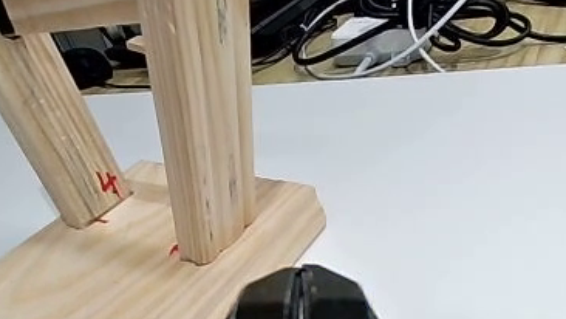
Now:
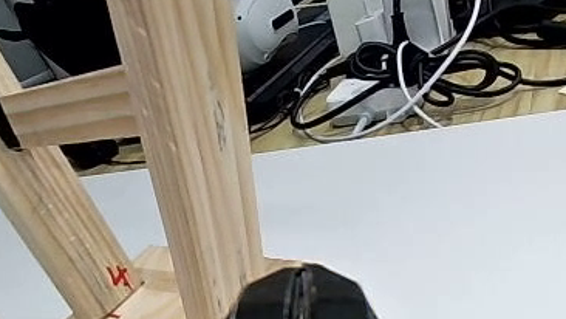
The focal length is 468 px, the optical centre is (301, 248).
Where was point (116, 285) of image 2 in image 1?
[105, 191]
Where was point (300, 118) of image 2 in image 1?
[303, 54]
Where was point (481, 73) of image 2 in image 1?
[491, 22]
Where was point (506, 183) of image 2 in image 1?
[501, 128]
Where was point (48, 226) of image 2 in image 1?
[39, 122]
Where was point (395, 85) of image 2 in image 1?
[403, 26]
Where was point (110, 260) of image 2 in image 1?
[100, 166]
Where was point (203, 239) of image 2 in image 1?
[196, 134]
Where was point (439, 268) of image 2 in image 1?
[426, 201]
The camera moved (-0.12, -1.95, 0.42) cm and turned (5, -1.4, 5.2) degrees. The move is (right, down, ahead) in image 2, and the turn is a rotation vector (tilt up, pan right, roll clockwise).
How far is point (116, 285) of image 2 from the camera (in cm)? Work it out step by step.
Match in image 1: (105, 191)
Lens distortion: small
With the camera's turn undone = (105, 191) rotated by (-5, 1.4, -5.2) degrees = (117, 250)
Parallax in y = 250 - 285 = -35 px
Pixels from centre = 250 - 248 = 2 px
Depth = (focal length * move down - pixels from centre * move ahead) / parallax = (468 * (-1.95) - 2 * 0.42) / (-35) = (-912.6 - 0.84) / (-35) = -913.44 / (-35) = 26.1 cm
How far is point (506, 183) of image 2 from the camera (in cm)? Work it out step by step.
Match in image 1: (501, 128)
Lens distortion: small
With the camera's turn undone = (501, 128) rotated by (-5, 1.4, -5.2) degrees = (501, 152)
Parallax in y = 152 - 183 = -31 px
Pixels from centre = 152 - 248 = -96 px
Depth = (focal length * move down - pixels from centre * move ahead) / parallax = (468 * (-1.95) - (-96) * 0.42) / (-31) = (-912.6 - (-40.32)) / (-31) = -872.28 / (-31) = 28.1 cm
